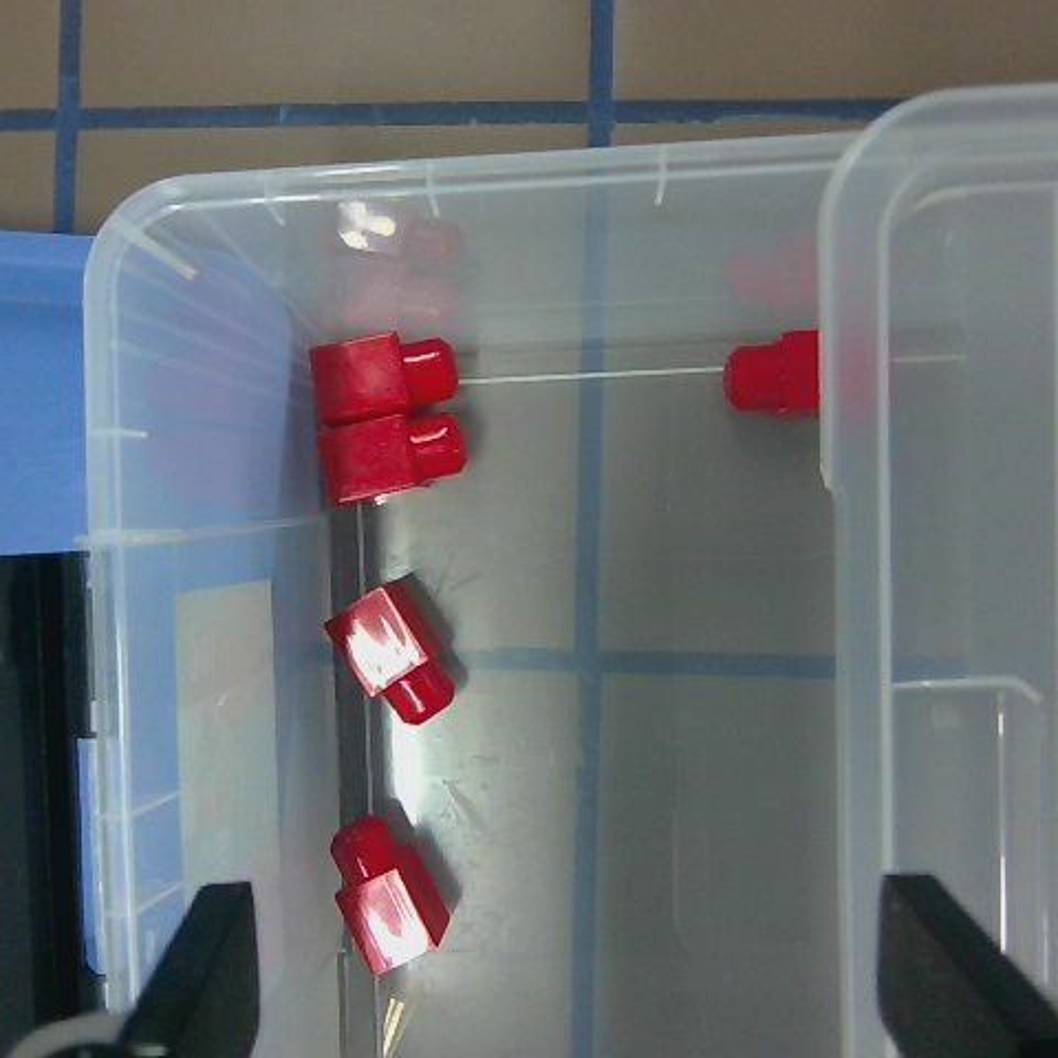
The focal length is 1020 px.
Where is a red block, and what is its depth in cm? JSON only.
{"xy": [395, 913], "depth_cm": 41.4}
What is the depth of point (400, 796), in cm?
44.5
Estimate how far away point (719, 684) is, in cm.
43.3
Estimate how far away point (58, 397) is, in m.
0.458
